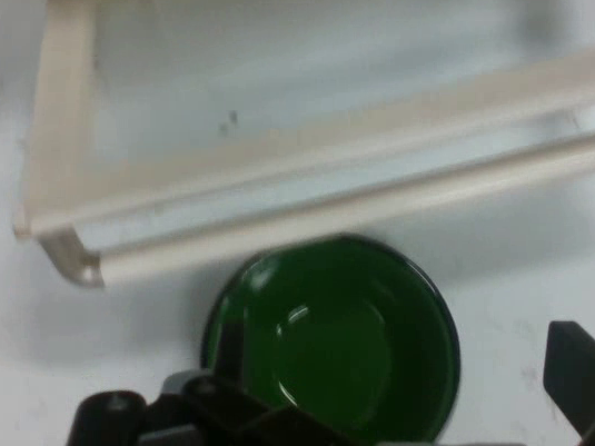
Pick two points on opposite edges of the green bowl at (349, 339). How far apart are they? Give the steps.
Real span ~ 16.2 cm
Edges: (228, 284), (458, 381)
Span in the image = sqrt((458 - 228)**2 + (381 - 284)**2) = 250 px
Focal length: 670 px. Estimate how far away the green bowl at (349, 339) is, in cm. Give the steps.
Depth = focal length * real span / span in the image = 670 * 16.2 / 250 = 43.4 cm
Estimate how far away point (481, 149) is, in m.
0.48
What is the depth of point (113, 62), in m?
0.52
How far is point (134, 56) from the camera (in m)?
0.52
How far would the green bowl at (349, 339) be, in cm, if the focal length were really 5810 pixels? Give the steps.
Depth = focal length * real span / span in the image = 5810 * 16.2 / 250 = 376.5 cm
